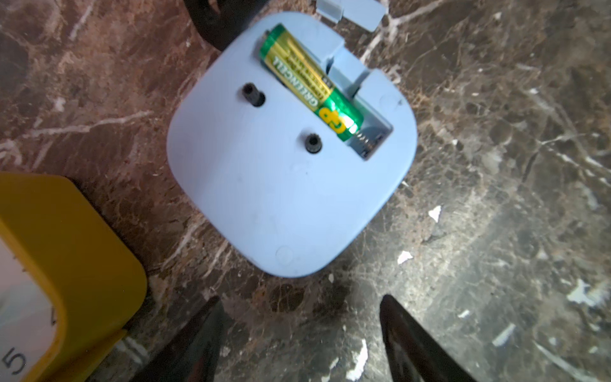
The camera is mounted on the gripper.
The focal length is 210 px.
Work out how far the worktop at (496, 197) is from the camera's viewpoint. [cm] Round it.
about 12 cm
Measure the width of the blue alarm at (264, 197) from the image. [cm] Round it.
about 9 cm
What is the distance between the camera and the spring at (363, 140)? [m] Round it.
about 0.08 m
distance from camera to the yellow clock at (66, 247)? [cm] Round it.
about 10 cm
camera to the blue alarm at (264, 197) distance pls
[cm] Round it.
about 8 cm
